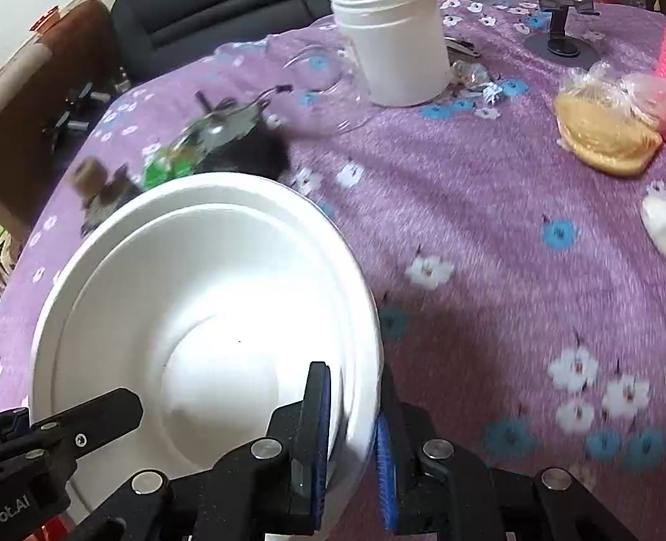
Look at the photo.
Input: Where along the depth axis is the spot at column 468, row 399, counting from the camera in meters?
Output: approximately 0.183 meters
Input: nearer the camera? the spot at column 419, row 323 or the spot at column 53, row 224
Output: the spot at column 419, row 323
Input: How far off is the spot at column 494, row 280 from the spot at column 419, row 323 in meters?
Output: approximately 0.051 meters
Input: Between the spot at column 468, row 399 and the spot at column 511, row 217, what's the distance in meters?
Output: approximately 0.117 meters
Input: Need depth of the spot at column 313, row 531 from the camera. I need it in meters.
Output: approximately 0.064 meters
